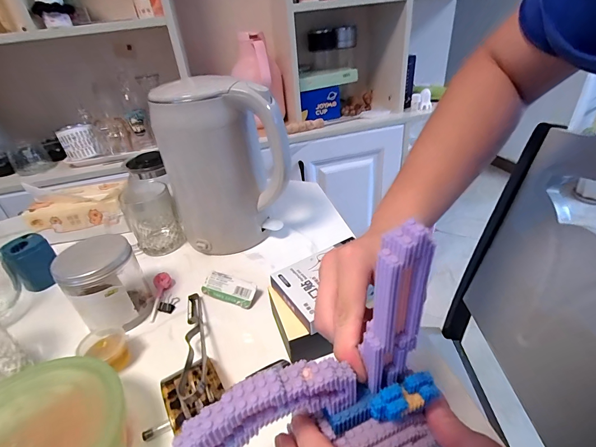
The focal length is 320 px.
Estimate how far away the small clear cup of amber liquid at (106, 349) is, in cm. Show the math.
Opposite edges: (75, 351), (129, 351)
True size ≈ 6.1 cm
Size in pixels = 129 - 75 = 54 px
Depth = focal length · true size / size in pixels = 320 · 6.1 / 54 = 36.1 cm
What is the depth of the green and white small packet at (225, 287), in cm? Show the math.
Opposite edges: (204, 281), (254, 298)
True size ≈ 7.2 cm
Size in pixels = √((254 - 204)² + (298 - 281)²) = 53 px
Depth = focal length · true size / size in pixels = 320 · 7.2 / 53 = 43.5 cm
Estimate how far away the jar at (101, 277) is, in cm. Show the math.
Opposite edges: (81, 240), (126, 331)
True size ≈ 12.6 cm
Size in pixels = √((126 - 81)² + (331 - 240)²) = 102 px
Depth = focal length · true size / size in pixels = 320 · 12.6 / 102 = 39.5 cm
